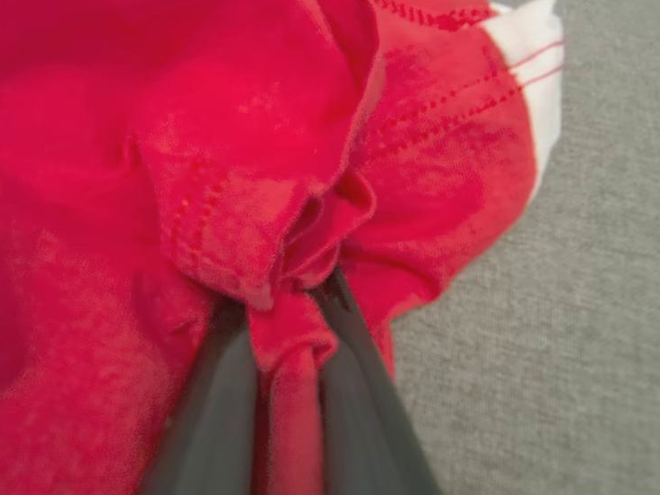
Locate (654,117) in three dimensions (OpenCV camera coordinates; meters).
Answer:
(0.085, -0.034, 0.121)

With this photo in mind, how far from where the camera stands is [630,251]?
103mm

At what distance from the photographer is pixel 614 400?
9.0cm

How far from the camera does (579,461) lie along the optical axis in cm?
8.5

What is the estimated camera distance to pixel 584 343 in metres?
0.094

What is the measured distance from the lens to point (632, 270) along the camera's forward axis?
0.101 metres

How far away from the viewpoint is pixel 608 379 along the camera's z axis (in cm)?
9.1

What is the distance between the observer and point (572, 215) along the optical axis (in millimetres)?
106

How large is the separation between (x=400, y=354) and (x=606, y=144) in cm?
7.7

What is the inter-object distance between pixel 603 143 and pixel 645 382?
0.190 feet

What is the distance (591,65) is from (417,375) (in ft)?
0.337

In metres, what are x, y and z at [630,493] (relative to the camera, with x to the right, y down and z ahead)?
(0.053, 0.043, 0.084)

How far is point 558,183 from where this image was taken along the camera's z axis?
0.109m

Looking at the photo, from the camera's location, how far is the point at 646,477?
0.085 m

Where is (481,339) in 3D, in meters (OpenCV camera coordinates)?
(0.030, 0.018, 0.093)
